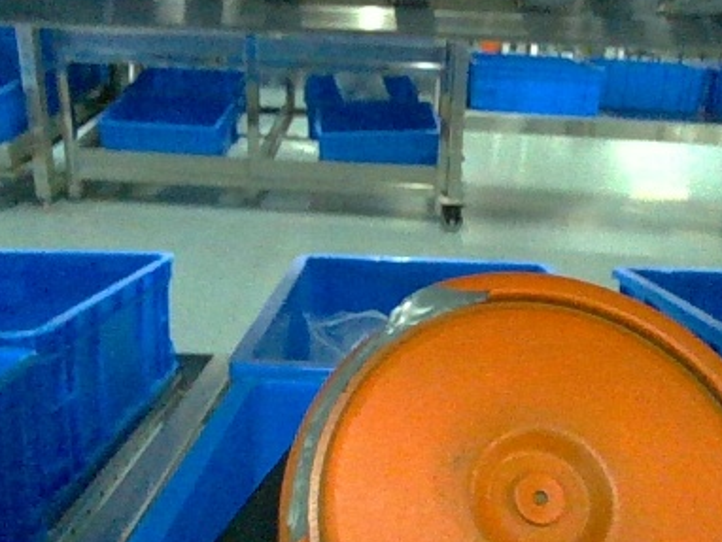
Please tell me the depth of the spot at (157, 314) as seen from the camera. A rough figure will do.
=> 38 inches.
What depth would a depth sensor at the camera report for the spot at (135, 480)? A rough figure will do.
=> 28 inches.
Estimate the distance between the camera and the spot at (666, 327). A rough figure will do.
=> 3 inches.
